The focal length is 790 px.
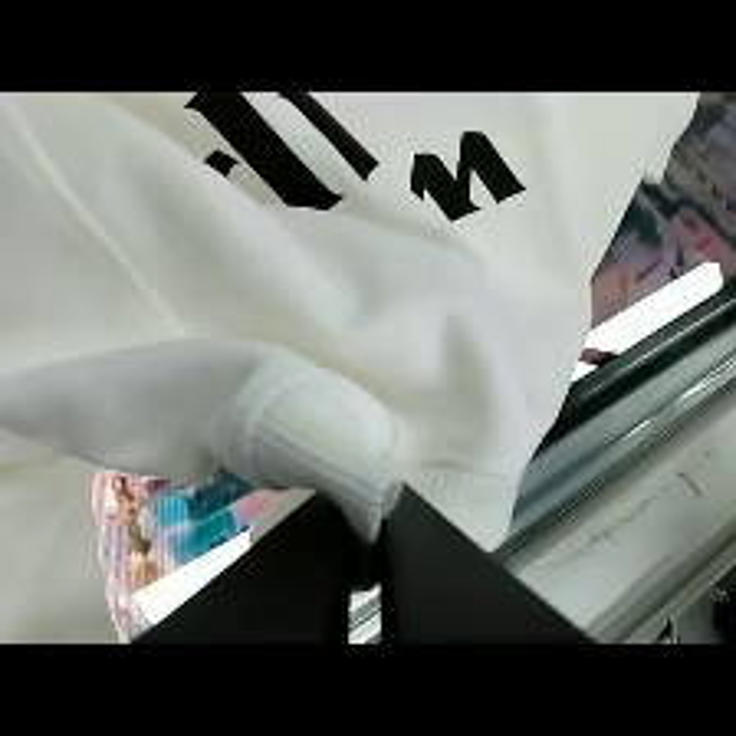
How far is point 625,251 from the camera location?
402mm

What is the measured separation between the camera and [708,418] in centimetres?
46.8

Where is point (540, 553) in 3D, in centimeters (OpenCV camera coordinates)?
(10.1, 8.9, 40.4)

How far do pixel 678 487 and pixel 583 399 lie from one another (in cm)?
10.5

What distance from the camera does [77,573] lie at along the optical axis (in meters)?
0.262

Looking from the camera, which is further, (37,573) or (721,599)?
(721,599)

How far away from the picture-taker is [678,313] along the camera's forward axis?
1.425 feet

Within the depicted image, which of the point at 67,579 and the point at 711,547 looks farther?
the point at 711,547

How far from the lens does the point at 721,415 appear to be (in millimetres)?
474

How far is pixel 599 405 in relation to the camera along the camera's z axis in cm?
41.5

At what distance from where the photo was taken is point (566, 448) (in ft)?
1.336

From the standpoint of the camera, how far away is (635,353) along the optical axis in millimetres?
422

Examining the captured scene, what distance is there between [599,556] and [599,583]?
1.5cm

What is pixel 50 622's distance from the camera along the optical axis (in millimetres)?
259

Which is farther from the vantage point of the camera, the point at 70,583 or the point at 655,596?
the point at 655,596

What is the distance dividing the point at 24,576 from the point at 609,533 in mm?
307

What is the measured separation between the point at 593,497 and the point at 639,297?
10.9 centimetres

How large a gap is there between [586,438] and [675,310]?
3.51 inches

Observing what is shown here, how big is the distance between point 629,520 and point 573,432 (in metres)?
0.074

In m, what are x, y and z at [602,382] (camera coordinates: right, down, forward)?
(0.136, 0.001, 0.412)

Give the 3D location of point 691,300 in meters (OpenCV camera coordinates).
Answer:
(0.193, -0.044, 0.437)
